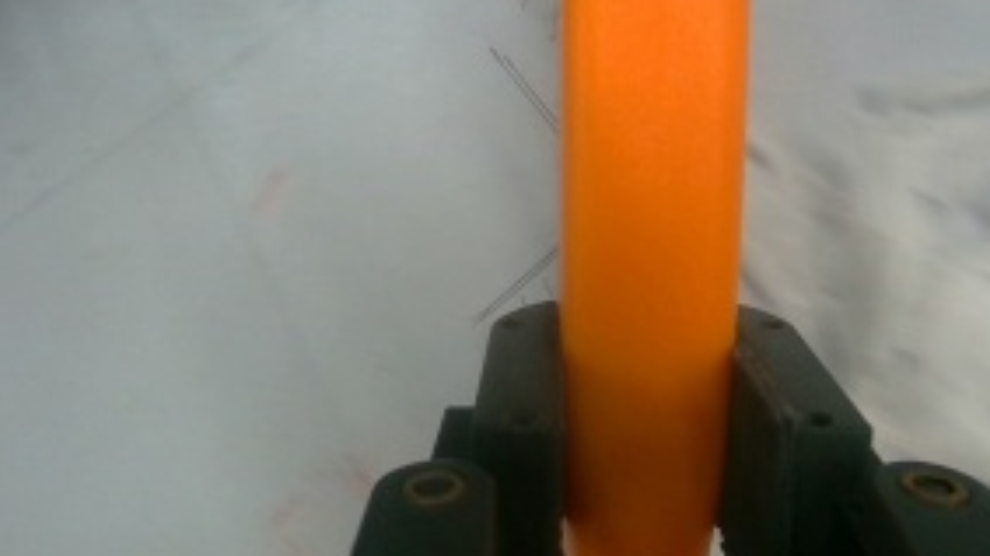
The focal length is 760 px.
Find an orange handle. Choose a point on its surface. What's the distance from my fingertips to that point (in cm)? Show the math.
Where the fingertips would meet: at (629, 368), depth ≈ 11.2 cm
Orange handle: at (652, 169), depth ≈ 8.7 cm
Ahead = object depth − fingertip depth = 8.7 − 11.2 = -2.5 cm
Right of the fingertips ≈ 0.1 cm
Down from the fingertips ≈ -2.4 cm
Straight-line distance = √(ahead² + right² + down²) = √((-2.5)² + 0.1² + (-2.4)²) = 3.5 cm
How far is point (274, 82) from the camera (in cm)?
20.0
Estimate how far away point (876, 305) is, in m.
0.153
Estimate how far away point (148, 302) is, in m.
0.193
